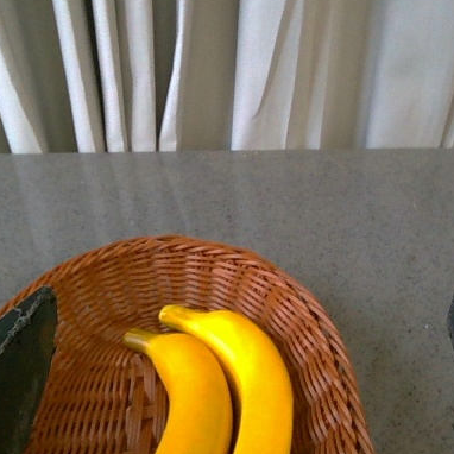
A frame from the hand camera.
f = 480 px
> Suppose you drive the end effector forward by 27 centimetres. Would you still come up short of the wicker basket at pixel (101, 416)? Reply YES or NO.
NO
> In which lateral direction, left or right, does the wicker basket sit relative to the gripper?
Left.
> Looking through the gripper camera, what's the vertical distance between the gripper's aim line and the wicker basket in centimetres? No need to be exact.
I'd say 22 centimetres down.
